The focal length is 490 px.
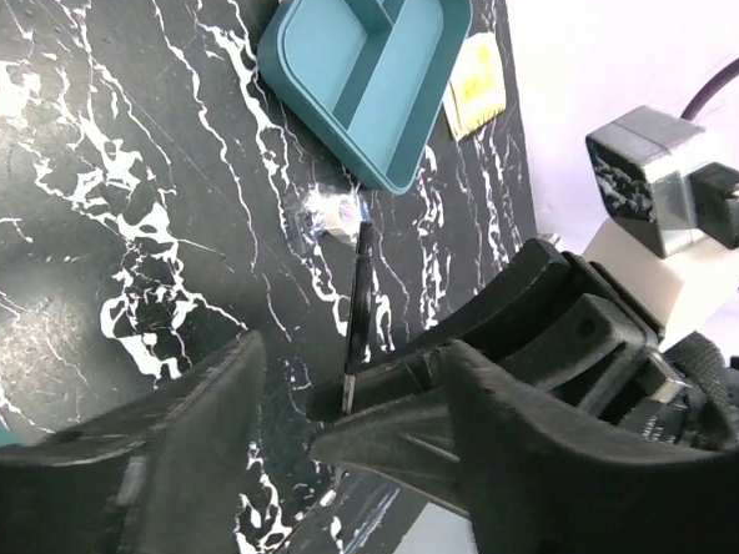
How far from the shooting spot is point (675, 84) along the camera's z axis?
1.772 ft

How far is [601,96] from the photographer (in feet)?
1.924

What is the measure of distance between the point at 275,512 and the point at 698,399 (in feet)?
0.886

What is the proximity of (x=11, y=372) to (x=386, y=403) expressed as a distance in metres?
0.168

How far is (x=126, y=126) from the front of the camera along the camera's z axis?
24.5 cm

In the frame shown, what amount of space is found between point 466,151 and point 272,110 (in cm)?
25.5

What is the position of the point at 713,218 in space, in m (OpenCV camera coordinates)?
(0.107, -0.018, 0.154)

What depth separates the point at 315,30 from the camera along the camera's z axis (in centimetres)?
33.8

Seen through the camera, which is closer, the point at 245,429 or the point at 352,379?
the point at 245,429

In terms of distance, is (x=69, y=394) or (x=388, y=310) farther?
(x=388, y=310)

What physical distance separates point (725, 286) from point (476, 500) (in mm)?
115

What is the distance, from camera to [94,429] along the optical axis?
3.07 inches

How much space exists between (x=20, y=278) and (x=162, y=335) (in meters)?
0.075

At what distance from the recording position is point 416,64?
43.1cm

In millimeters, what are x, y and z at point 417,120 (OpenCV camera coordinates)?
(41, -133, 418)

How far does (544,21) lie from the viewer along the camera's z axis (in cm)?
58.5

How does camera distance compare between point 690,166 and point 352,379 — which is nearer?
point 690,166

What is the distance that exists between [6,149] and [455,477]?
9.23 inches

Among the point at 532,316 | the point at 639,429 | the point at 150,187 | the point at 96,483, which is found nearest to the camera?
the point at 96,483

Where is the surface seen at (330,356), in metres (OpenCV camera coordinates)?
(-0.030, 0.060, 0.371)

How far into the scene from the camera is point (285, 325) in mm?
334

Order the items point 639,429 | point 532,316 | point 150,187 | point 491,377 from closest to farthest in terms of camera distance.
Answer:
point 491,377 < point 639,429 < point 532,316 < point 150,187

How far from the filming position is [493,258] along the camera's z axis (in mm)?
574
